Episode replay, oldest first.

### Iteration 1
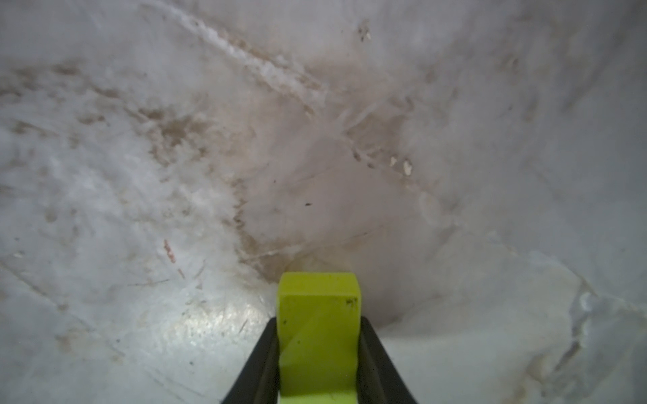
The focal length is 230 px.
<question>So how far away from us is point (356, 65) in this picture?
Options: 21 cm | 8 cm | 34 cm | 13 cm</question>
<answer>8 cm</answer>
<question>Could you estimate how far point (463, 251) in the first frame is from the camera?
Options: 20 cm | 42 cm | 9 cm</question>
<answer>9 cm</answer>

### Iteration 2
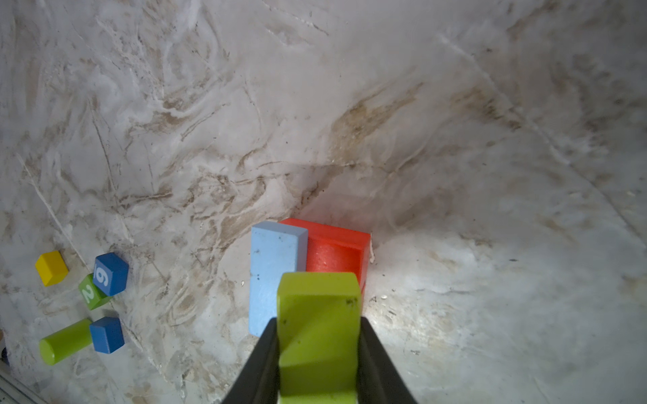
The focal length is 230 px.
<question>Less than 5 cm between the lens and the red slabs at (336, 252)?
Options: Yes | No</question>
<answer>No</answer>

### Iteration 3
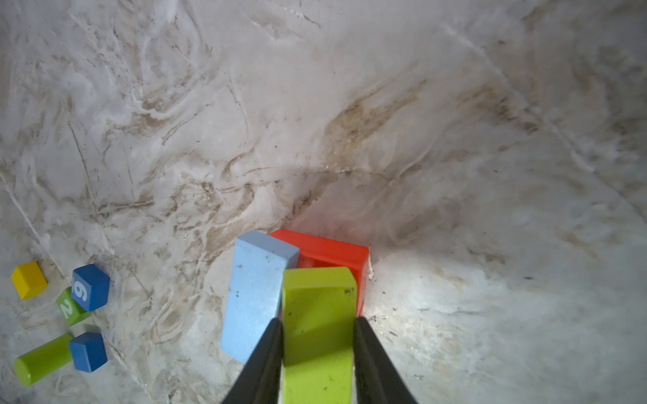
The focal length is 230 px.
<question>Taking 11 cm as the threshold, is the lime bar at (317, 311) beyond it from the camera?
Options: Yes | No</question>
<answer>No</answer>
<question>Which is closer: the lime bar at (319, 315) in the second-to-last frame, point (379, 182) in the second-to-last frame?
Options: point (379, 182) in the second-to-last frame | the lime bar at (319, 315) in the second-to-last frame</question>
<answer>the lime bar at (319, 315) in the second-to-last frame</answer>
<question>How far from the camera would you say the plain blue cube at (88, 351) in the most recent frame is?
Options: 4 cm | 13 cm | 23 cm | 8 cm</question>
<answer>23 cm</answer>
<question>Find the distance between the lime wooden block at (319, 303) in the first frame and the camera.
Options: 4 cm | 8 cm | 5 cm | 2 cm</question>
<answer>8 cm</answer>
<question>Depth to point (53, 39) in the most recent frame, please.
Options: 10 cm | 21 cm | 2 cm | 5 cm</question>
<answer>21 cm</answer>
